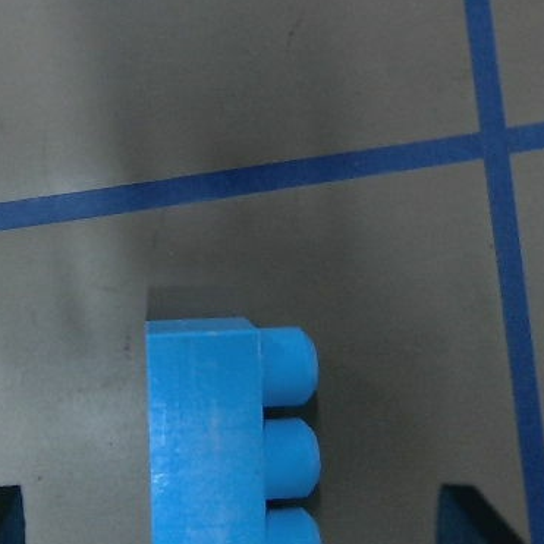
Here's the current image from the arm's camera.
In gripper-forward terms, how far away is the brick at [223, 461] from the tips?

5.6 centimeters

